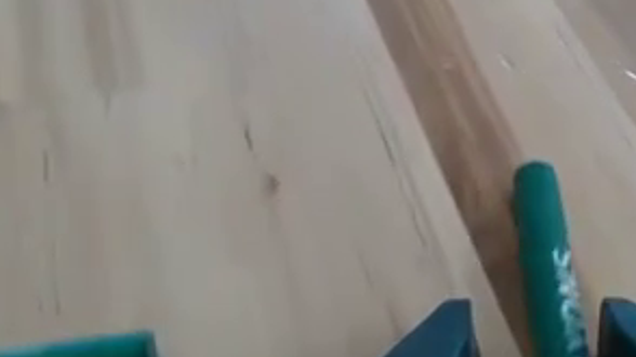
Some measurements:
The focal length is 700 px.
How far away from the viewer does the spot at [548, 327] sit (centimeters)? Reply in plain English. -> The distance between the camera and the spot at [548, 327] comes out to 10.3 cm.
How far is point [515, 271] from me, looking through this camera (centimeters)? Reply in plain English. -> Point [515, 271] appears at a camera distance of 11.6 cm.
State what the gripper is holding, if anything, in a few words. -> Nothing visible between its jaws
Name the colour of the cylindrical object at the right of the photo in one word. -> Green
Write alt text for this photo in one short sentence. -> A robot gripper hovers near a marker-like stick on a pale wooden surface.
